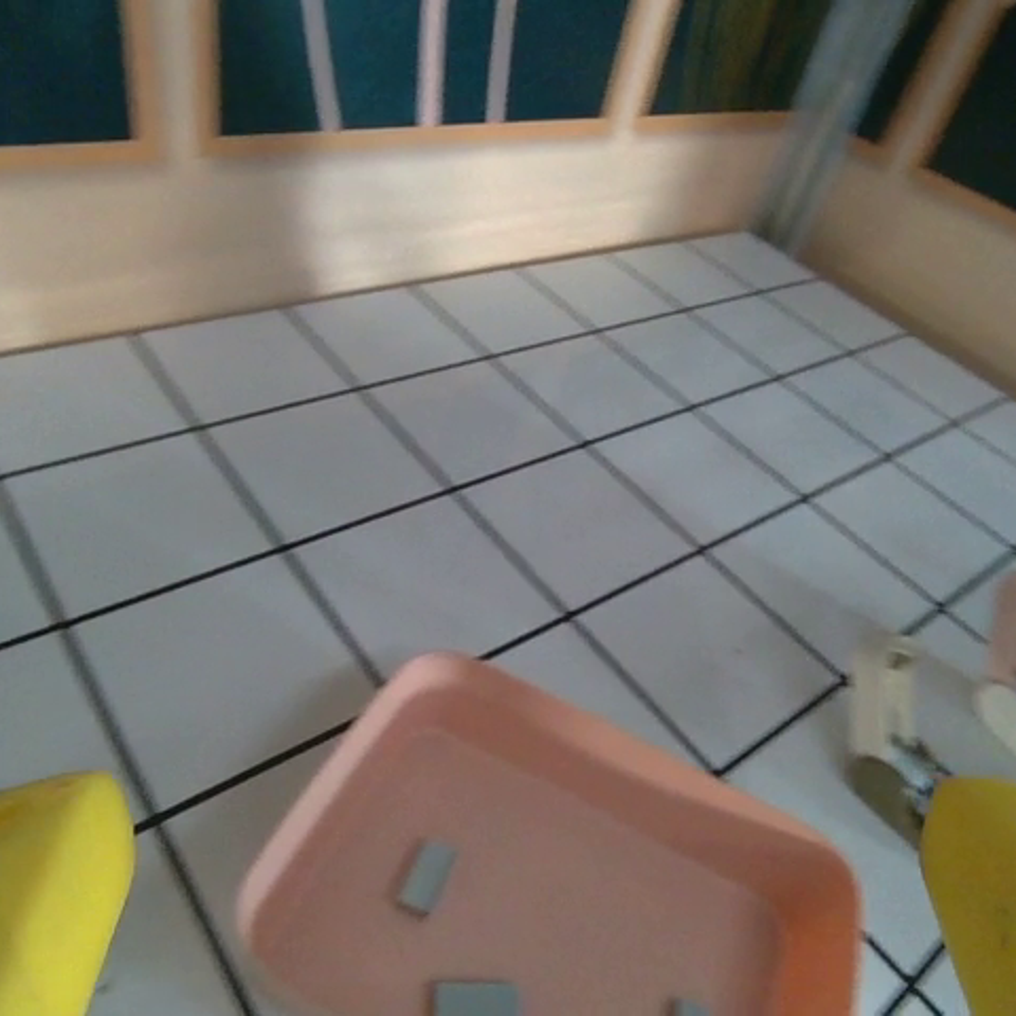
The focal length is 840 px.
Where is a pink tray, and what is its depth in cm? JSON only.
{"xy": [454, 674], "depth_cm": 32.5}
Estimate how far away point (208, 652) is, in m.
0.351
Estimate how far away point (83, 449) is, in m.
0.422
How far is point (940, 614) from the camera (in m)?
0.466
